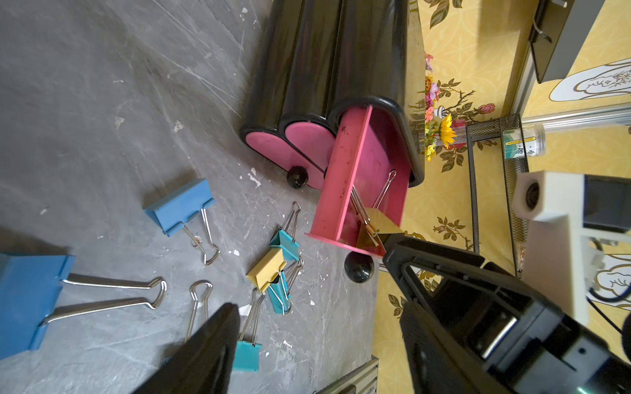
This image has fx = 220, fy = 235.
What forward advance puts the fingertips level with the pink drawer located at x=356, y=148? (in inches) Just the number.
4.1
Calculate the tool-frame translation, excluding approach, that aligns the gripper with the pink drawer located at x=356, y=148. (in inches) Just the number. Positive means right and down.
1.2, -1.5
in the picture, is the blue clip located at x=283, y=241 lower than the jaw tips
no
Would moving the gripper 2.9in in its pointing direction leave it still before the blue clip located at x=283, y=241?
yes
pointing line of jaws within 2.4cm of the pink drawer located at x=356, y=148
no
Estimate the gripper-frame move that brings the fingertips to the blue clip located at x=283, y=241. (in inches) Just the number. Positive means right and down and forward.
-1.8, 4.3, 7.2
